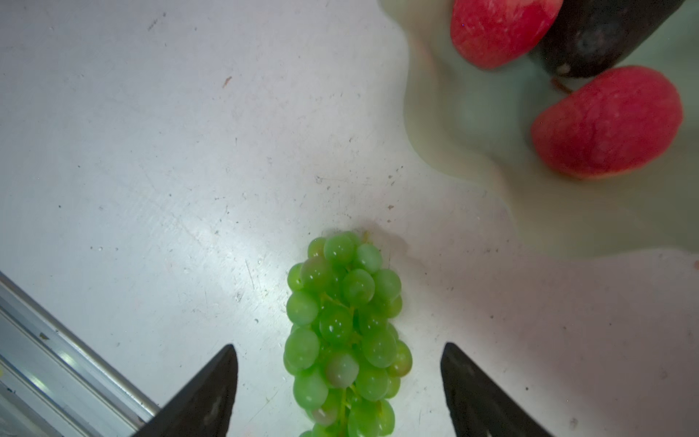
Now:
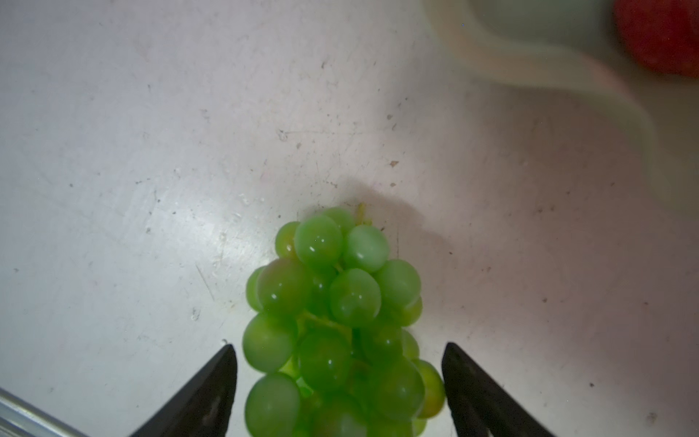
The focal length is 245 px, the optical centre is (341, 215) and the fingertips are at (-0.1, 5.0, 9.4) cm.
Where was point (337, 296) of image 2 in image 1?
[347, 285]
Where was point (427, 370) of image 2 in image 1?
[402, 345]
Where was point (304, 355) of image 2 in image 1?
[323, 320]
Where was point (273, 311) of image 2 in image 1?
[307, 289]
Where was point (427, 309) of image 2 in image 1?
[406, 311]
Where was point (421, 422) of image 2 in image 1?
[391, 380]
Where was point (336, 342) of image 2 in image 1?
[343, 313]
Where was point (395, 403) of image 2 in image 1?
[375, 352]
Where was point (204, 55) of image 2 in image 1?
[275, 125]
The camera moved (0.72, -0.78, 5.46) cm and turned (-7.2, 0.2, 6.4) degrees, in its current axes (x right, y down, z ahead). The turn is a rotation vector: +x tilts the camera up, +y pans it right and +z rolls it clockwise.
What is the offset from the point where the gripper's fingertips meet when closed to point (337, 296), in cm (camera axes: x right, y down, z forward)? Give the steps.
Match in image 1: (347, 285)
Lens distortion: small
Without the rotation = (347, 285) rotated by (7.2, -0.2, -6.4) degrees = (352, 252)
Parallax in y = 252 - 296 = -44 px
Pixels from centre = 252 - 215 = 37 px
Depth = (focal length * move down - pixels from centre * move ahead) / parallax = (245 * (-0.78) - 37 * 5.46) / (-44) = (-191.1 - 202.02) / (-44) = -393.12 / (-44) = 8.9 cm
Right of the camera ≈ -0.1 cm
Down from the camera ≈ 2.8 cm
Offset = (right, down, depth) - fingertips = (-0.1, 2.8, 8.9) - (-0.1, 5.0, 9.4) = (0.0, -2.2, -0.5) cm
Between the fingers? no
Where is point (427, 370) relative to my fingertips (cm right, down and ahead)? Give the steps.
Match in image 1: (402, 345)
Lens distortion: small
Without the rotation = (402, 345) rotated by (7.2, -0.2, -6.4) degrees = (410, 301)
Parallax in y = 301 - 370 = -69 px
Pixels from centre = 301 - 215 = 86 px
Depth = (focal length * move down - pixels from centre * move ahead) / parallax = (245 * (-0.78) - 86 * 5.46) / (-69) = (-191.1 - 469.56) / (-69) = -660.66 / (-69) = 9.6 cm
Right of the camera ≈ 3.4 cm
Down from the camera ≈ 5.7 cm
Offset = (right, down, depth) - fingertips = (3.4, 5.7, 9.6) - (-0.1, 5.0, 9.4) = (3.5, 0.7, 0.2) cm
Between the fingers? maybe
